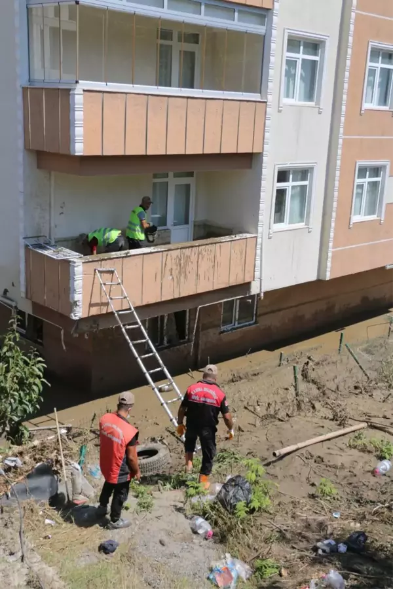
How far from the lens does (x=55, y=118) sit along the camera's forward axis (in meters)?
9.84

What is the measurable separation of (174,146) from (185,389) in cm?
509

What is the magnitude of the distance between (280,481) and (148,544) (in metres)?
2.55

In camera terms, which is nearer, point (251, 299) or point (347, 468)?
point (347, 468)

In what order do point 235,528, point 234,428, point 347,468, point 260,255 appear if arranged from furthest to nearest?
point 260,255, point 234,428, point 347,468, point 235,528

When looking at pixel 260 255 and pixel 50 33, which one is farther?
pixel 260 255

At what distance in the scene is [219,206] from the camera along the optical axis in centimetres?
1384

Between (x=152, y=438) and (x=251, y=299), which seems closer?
(x=152, y=438)

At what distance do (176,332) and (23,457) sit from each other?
590 cm

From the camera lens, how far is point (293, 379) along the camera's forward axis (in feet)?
44.3

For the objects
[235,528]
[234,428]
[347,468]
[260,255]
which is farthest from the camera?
[260,255]

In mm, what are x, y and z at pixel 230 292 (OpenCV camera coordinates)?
(727, -35, 13188)

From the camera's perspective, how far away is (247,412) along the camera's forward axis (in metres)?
11.9

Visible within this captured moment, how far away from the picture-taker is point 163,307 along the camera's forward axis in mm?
11961

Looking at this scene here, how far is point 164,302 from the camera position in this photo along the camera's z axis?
470 inches

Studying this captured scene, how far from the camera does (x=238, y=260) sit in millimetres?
12820

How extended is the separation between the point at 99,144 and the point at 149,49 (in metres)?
3.48

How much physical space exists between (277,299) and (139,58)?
21.8ft

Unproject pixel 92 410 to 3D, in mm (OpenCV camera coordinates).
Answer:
(-1981, 2219, 11898)

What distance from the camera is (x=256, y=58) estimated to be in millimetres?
12531

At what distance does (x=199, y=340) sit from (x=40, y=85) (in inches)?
256

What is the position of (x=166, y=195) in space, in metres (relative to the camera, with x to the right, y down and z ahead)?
(-0.66, -2.15, 13.48)

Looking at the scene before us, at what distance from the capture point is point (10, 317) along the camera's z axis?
1350 cm
